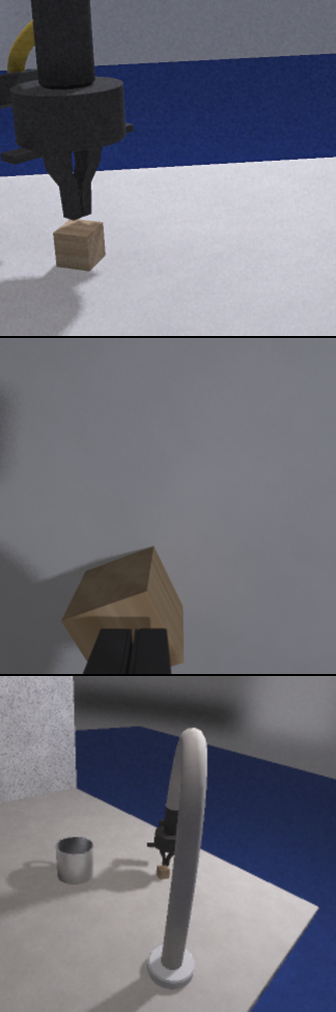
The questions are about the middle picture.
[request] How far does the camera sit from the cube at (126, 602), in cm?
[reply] 9.6
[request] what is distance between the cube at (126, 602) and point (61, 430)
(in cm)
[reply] 5.7
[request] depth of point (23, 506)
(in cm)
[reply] 11.7
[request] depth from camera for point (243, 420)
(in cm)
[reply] 10.4
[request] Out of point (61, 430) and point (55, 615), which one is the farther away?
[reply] point (55, 615)
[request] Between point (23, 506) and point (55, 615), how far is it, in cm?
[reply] 4.6
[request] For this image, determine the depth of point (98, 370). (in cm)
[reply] 10.0
